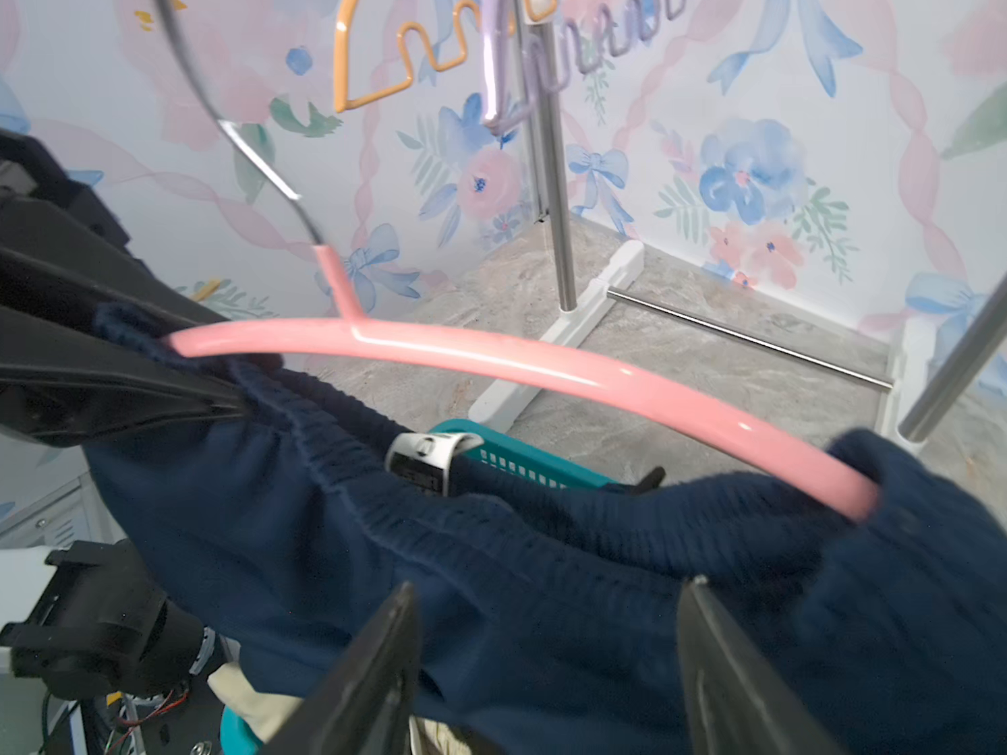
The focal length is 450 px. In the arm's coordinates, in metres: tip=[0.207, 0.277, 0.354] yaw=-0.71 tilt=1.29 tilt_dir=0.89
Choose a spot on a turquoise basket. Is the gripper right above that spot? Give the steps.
Turquoise basket: at (530, 456)
Where the gripper would land: below the picture
Gap right in the picture ~ -0.054 m
Gap up in the picture ~ 0.201 m
Picture right, in the arm's axes = (cos(yaw), sin(yaw)) = (cos(-0.71), sin(-0.71)) = (0.758, -0.652)
Picture up, in the arm's axes = (-sin(yaw), cos(yaw)) = (0.652, 0.758)
Move = gap right * picture right + gap up * picture up = -0.054 * (0.758, -0.652) + 0.201 * (0.652, 0.758) = (0.090, 0.188) m
Target = tip + move = (0.207, 0.277) + (0.090, 0.188) = (0.297, 0.465) m
Distance to move = sqrt(0.090**2 + 0.188**2) = 0.208 m
Lined up (within 0.02 m)? 0.208 >= 0.02, so no
